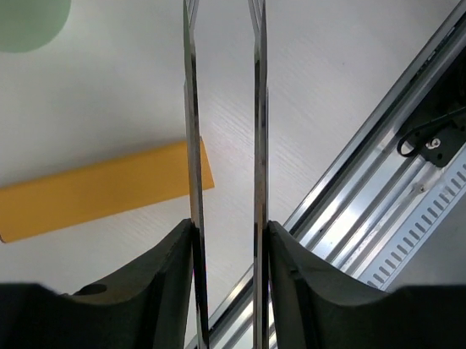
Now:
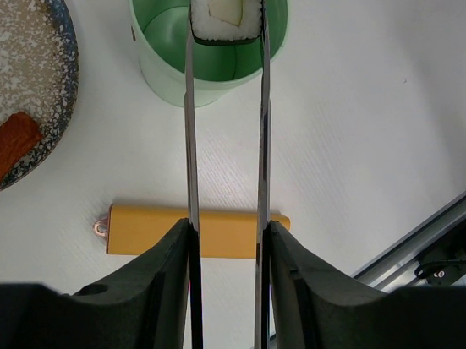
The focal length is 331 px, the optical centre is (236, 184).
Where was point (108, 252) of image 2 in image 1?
[3, 240]
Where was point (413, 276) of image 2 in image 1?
[401, 158]
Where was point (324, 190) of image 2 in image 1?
[243, 90]
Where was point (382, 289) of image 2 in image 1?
[368, 186]
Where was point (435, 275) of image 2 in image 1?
[429, 145]
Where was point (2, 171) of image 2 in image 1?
out of view
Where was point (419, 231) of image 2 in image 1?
[393, 101]
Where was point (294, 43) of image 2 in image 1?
out of view
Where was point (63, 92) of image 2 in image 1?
out of view
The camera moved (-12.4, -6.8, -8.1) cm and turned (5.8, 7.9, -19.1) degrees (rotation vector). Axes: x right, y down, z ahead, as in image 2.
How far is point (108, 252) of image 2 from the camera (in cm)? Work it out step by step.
Match in image 1: (3, 240)
Lens distortion: small
Corrected for the turn = (3, 240) rotated by (-5.8, -7.9, 19.1) degrees = (-88, 184)
Shift in x = -88 − 108 = -196 px
Pixels from centre = -88 − 236 = -324 px
Depth = (focal length × move right − pixels from centre × move ahead) ÷ shift = (331 × (-12.4) − (-324) × (-8.1)) ÷ (-196) = (-4104.4 − 2624.4) ÷ (-196) = -6728.8 ÷ (-196) = 34.3 cm
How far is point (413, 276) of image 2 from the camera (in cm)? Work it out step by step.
Match in image 1: (401, 158)
Lens distortion: small
Corrected for the turn = (401, 158) rotated by (-5.8, -7.9, 19.1) degrees = (343, 237)
Shift in x = 343 − 413 = -70 px
Pixels from centre = 343 − 236 = 107 px
Depth = (focal length × move right − pixels from centre × move ahead) ÷ shift = (331 × (-12.4) − 107 × (-8.1)) ÷ (-70) = (-4104.4 − (-866.7)) ÷ (-70) = -3237.7 ÷ (-70) = 46.3 cm
